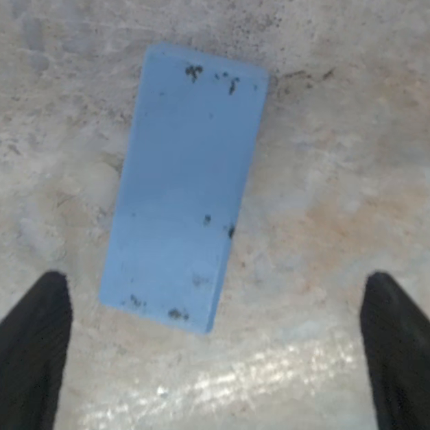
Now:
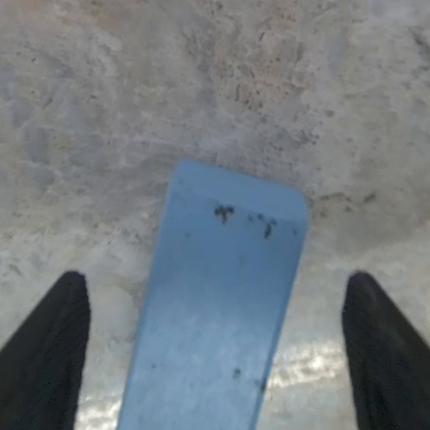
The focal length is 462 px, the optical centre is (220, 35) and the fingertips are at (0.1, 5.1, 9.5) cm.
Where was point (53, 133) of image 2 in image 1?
[48, 23]
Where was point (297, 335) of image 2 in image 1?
[263, 206]
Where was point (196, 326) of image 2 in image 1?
[169, 182]
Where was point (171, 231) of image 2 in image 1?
[147, 98]
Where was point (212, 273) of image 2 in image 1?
[184, 129]
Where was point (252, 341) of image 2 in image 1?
[219, 192]
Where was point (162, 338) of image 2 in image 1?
[139, 195]
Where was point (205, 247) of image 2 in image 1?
[178, 103]
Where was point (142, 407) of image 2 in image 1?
[124, 254]
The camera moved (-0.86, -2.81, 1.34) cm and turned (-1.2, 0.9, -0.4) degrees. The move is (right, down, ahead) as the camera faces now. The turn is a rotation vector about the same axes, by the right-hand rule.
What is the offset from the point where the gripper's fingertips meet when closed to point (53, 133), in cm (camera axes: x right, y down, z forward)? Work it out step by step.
In image 1: (48, 23)
Lens distortion: small
Without the rotation = (48, 23) rotated by (1.2, -0.9, 0.4) degrees = (40, 12)
Shift in y = 12 − 133 = -121 px
Pixels from centre = 12 − 35 = -23 px
Depth = (focal length × move down − pixels from centre × move ahead) / shift = (462 × (-2.81) − (-23) × 1.34) / (-121) = (-1298.22 − (-30.82)) / (-121) = -1267.4 / (-121) = 10.5 cm
Right of the camera = (x − centre x) × depth / focal length = (53 − 220) × 10.5 / 462 = -3.8 cm
Down from the camera = (y − centre y) × depth / focal length = (133 − 35) × 10.5 / 462 = 2.2 cm
Offset = (right, down, depth) − fingertips = (-3.8, 2.2, 10.5) − (0.1, 5.1, 9.5) = (-3.9, -2.9, 1.0) cm
Between the fingers? no
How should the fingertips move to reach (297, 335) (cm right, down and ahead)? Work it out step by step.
In image 1: (263, 206)
Lens distortion: small
Without the rotation = (263, 206) rotated by (1.2, -0.9, 0.4) degrees = (254, 195)
Shift in y = 195 − 335 = -140 px
Pixels from centre = 195 − 35 = 160 px
Depth = (focal length × move down − pixels from centre × move ahead) / shift = (462 × (-2.81) − 160 × 1.34) / (-140) = (-1298.22 − 214.4) / (-140) = -1512.62 / (-140) = 10.8 cm
Right of the camera ≈ 1.8 cm
Down from the camera ≈ 6.6 cm
Offset = (right, down, depth) − fingertips = (1.8, 6.6, 10.8) − (0.1, 5.1, 9.5) = (1.7, 1.5, 1.3) cm
Between the fingers? no
